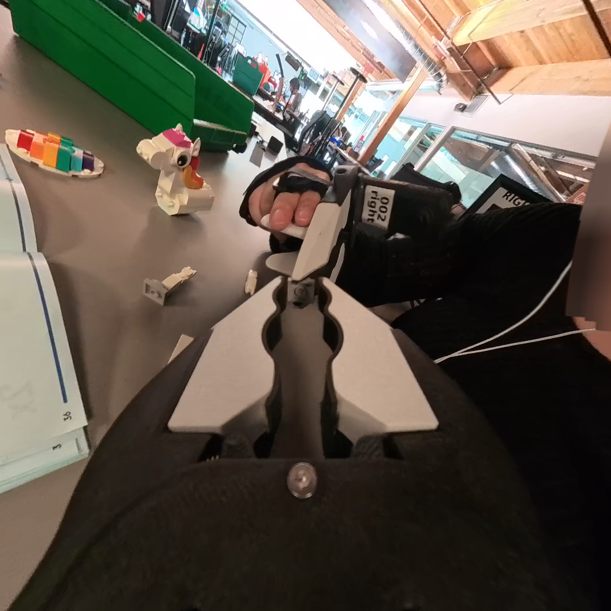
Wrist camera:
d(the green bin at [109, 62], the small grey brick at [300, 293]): 468 mm.
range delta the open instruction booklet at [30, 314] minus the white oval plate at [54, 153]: -99 mm.
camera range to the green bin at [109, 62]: 354 mm.
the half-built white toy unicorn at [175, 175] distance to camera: 240 mm.
